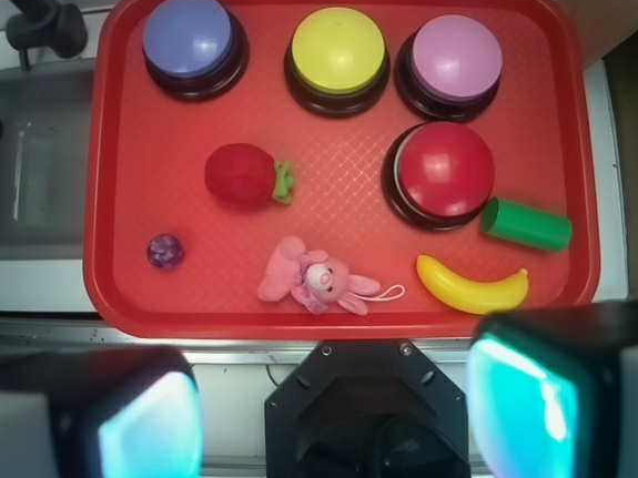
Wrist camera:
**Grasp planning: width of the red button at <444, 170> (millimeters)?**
Somewhere near 70 millimeters.

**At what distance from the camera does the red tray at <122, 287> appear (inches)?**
10.9 inches.

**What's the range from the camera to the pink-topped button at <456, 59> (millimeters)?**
That's 266 millimeters.

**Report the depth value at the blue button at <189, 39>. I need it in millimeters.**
It's about 266 millimeters away.

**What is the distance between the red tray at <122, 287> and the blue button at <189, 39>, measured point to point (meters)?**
About 0.196 meters, straight-line.

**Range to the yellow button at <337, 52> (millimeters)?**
Somewhere near 266 millimeters.

